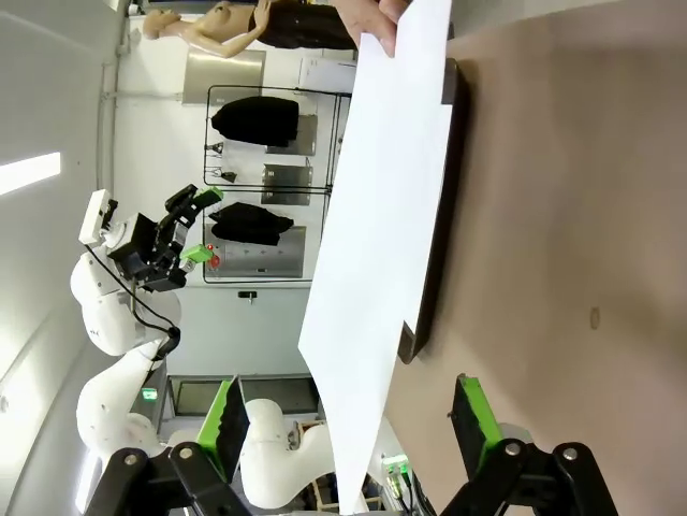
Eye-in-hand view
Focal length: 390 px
Of the spot at column 221, row 114 and the spot at column 45, row 61, which is a longer way from the camera? Answer: the spot at column 221, row 114
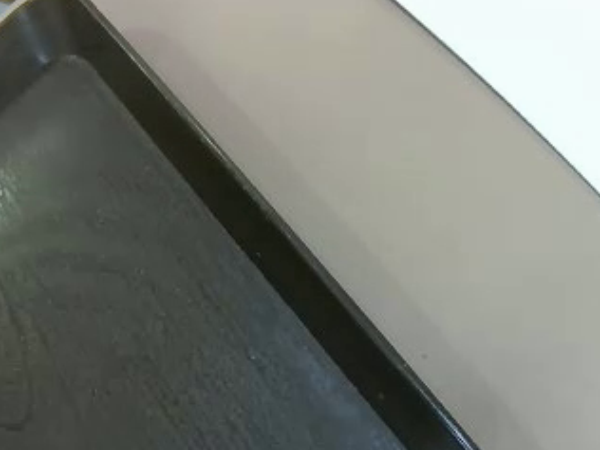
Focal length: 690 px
Of the spot at column 538, row 359 and the spot at column 46, row 293, which is a longer way from the camera? Answer: the spot at column 46, row 293
